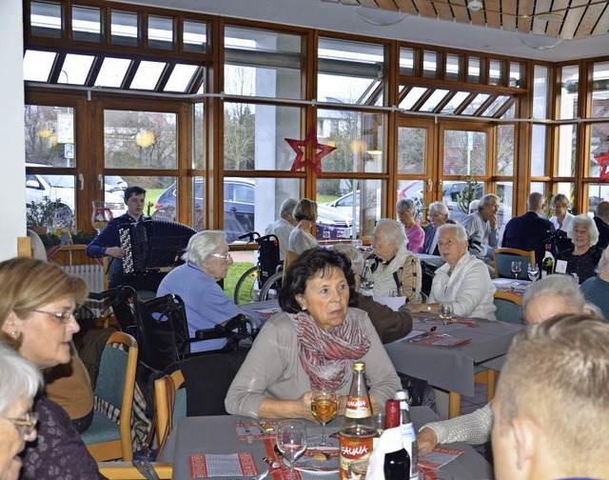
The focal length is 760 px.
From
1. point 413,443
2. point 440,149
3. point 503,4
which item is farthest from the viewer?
point 440,149

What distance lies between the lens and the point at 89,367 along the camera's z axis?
13.0 feet

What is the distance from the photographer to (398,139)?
11.3m

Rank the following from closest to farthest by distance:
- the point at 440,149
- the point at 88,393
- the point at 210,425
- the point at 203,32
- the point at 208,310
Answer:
the point at 210,425 < the point at 88,393 < the point at 208,310 < the point at 203,32 < the point at 440,149

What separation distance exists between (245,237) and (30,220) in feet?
8.40

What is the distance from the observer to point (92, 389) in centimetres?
393

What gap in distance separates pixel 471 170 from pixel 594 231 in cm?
532

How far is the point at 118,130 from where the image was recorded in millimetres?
9289

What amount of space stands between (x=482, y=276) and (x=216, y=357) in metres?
2.74

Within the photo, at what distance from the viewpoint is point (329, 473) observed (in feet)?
7.34

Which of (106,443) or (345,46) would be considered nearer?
(106,443)

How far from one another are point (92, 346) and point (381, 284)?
8.93 ft

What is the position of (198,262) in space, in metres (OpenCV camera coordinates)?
(-0.73, 0.15, 5.21)

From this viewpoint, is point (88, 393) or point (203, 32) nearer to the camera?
point (88, 393)

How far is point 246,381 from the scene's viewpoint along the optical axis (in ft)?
10.0

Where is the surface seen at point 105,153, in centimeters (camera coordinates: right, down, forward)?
(-242, -104, 917)

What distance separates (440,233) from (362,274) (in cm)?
67

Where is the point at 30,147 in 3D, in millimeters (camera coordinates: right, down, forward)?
(-3126, -1060, 8648)

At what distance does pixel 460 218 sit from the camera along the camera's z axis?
11883mm

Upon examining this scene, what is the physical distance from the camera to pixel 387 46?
10.8 meters

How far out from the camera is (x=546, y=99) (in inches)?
496

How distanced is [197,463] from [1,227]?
7.31ft

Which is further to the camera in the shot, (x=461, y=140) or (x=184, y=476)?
(x=461, y=140)
